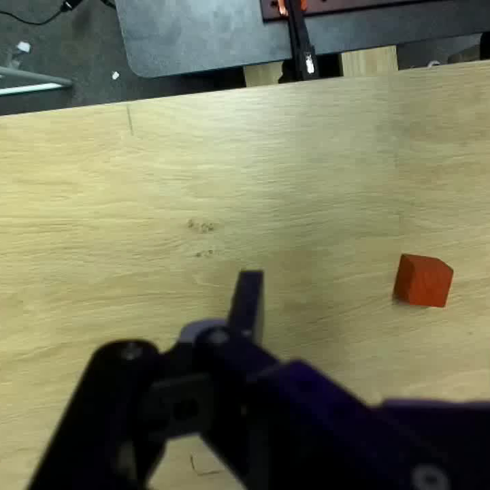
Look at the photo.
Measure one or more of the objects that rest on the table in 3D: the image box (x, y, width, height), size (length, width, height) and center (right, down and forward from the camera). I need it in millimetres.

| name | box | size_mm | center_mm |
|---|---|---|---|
| red cube | [394, 254, 59, 54] | [46, 45, 28] | [174, 34, 475] |

